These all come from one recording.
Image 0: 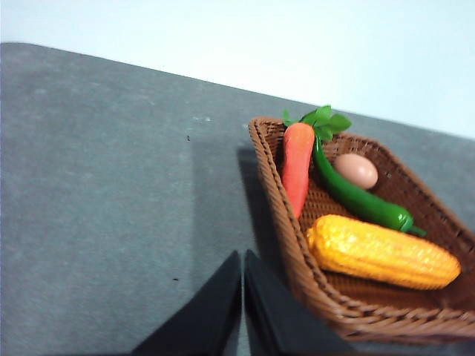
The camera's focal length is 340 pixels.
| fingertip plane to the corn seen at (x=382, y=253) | 13 centimeters |
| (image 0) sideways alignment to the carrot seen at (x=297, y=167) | right: 6 centimeters |
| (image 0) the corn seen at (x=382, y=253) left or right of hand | right |
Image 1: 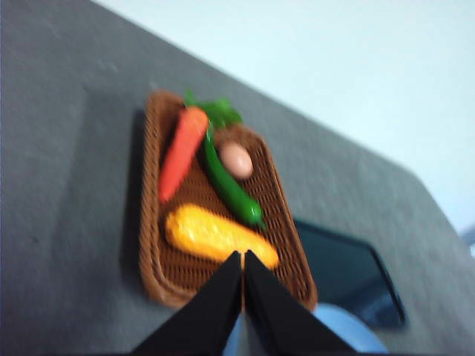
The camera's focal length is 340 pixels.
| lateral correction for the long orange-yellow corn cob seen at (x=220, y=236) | left |
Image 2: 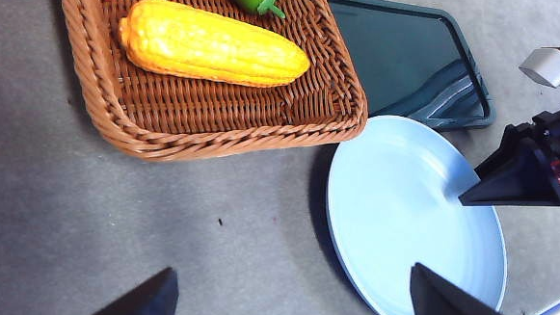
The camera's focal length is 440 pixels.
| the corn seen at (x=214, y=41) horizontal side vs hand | left |
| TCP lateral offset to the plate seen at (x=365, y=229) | right: 6 centimeters |
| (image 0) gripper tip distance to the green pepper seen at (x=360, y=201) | 28 centimeters |
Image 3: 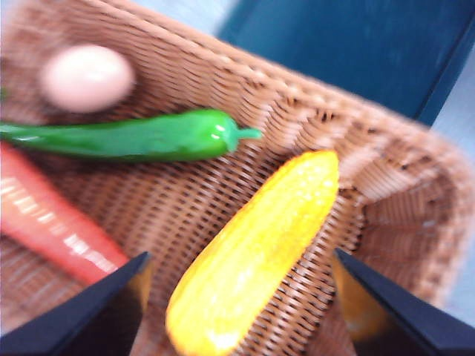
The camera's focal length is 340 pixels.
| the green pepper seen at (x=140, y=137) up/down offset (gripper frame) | up: 2 centimeters |
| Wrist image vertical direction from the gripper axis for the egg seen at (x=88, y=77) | up |
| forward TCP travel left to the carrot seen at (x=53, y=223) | 8 centimeters |
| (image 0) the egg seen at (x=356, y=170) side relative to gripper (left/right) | right |
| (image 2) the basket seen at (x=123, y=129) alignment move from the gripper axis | left: 9 centimeters, up: 1 centimeter |
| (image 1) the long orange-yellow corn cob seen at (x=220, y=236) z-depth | 35 centimeters |
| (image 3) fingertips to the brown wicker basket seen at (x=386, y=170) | 11 centimeters |
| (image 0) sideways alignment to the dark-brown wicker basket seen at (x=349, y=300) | right: 6 centimeters |
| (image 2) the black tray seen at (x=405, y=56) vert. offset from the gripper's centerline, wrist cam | up: 2 centimeters |
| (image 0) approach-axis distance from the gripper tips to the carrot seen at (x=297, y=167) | 24 centimeters |
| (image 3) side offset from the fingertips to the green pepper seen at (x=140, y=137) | left: 7 centimeters |
